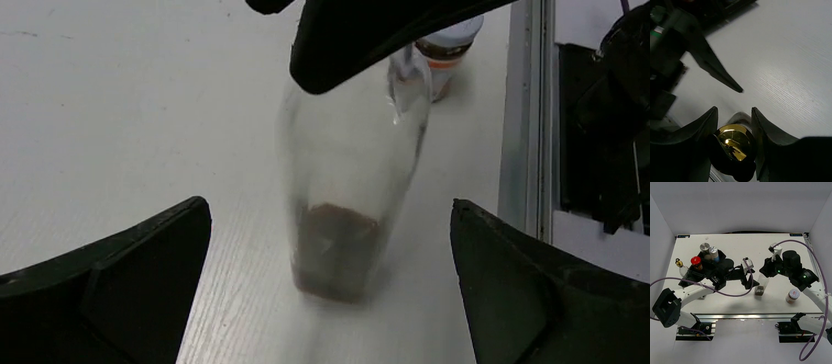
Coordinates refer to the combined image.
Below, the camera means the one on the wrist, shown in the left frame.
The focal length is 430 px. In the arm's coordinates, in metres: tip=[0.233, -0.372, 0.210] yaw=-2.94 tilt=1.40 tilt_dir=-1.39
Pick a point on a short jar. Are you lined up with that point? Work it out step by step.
Short jar: at (446, 60)
Where the gripper would land if lowered vertically: (307, 311)
Offset right in the image ≈ 0.106 m
Offset up in the image ≈ 0.194 m
Image right, in the arm's axes = (cos(yaw), sin(yaw)) = (cos(-2.94), sin(-2.94)) = (-0.980, -0.200)
Image up, in the arm's axes = (-sin(yaw), cos(yaw)) = (0.200, -0.980)
Move = offset right · image right + offset up · image up = 0.106 · (-0.980, -0.200) + 0.194 · (0.200, -0.980) = (-0.065, -0.211) m
Goal = tip + move = (0.233, -0.372) + (-0.065, -0.211) = (0.168, -0.583) m
Length of the move = √((-0.065)² + (-0.211)²) = 0.221 m
Lined up (within 0.02 m)? 0.221 ≥ 0.02, so no
